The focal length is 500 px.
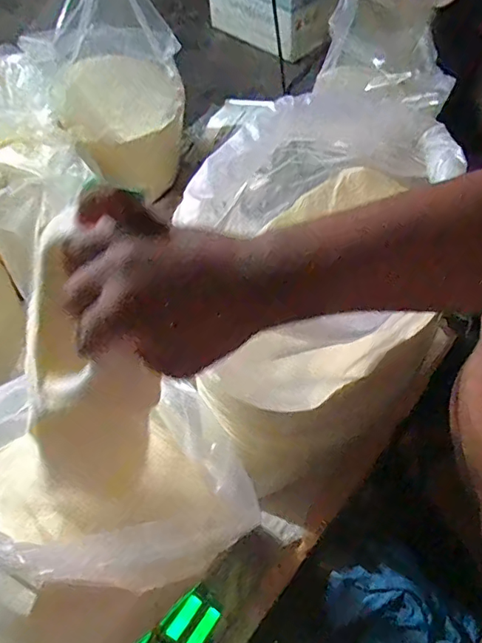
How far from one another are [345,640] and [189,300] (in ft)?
1.75

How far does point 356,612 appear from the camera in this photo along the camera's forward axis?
0.62 meters

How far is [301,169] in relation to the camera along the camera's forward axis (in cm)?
74.8

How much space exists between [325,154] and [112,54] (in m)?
0.52

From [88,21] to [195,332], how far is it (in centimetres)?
87.7

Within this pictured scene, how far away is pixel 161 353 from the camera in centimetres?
33.6

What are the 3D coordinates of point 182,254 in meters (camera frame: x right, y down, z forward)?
(-0.036, -0.041, 0.337)

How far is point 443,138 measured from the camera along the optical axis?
618 millimetres

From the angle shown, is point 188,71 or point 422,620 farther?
point 188,71

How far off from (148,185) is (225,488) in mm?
863

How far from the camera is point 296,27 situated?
4.758 feet

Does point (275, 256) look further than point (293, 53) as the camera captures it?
No

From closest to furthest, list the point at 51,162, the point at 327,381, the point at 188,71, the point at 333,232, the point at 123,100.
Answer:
the point at 333,232
the point at 327,381
the point at 51,162
the point at 123,100
the point at 188,71

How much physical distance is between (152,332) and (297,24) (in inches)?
54.54

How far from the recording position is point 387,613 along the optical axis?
615 millimetres

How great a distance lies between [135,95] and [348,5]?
43.2cm

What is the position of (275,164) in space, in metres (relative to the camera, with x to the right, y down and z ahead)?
(0.054, -0.221, 0.748)

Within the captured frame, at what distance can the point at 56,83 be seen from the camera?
1034mm

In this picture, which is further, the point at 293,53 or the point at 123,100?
the point at 293,53

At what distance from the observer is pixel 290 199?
0.78 meters

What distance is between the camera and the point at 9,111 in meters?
1.03

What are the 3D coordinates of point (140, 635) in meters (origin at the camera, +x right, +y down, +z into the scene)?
(-0.125, 0.396, 0.608)

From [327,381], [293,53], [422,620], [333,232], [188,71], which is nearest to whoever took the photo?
[333,232]
